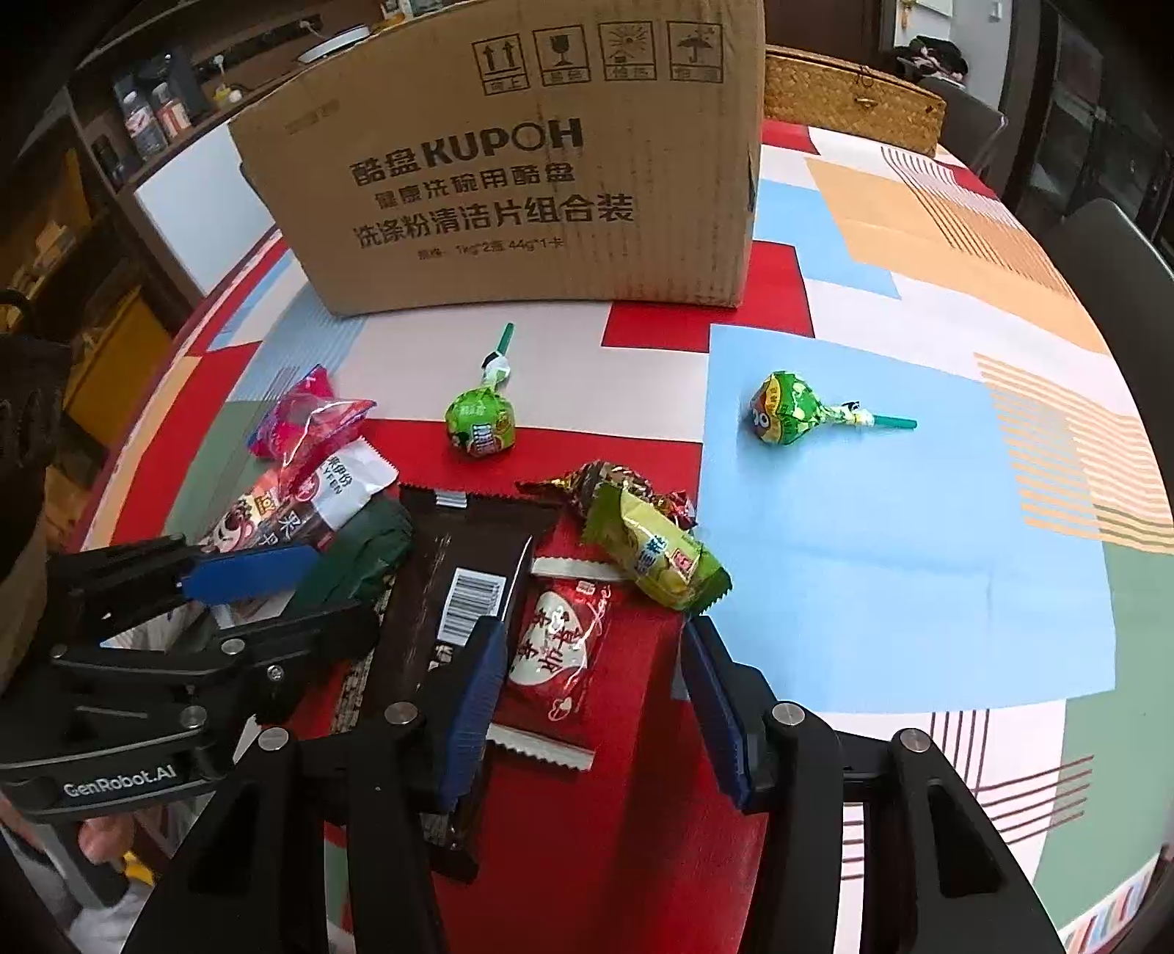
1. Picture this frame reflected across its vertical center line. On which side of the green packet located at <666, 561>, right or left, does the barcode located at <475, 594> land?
Right
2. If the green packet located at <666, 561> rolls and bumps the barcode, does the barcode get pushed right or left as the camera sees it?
Left
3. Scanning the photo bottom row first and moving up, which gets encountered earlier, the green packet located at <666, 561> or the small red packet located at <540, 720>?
The small red packet
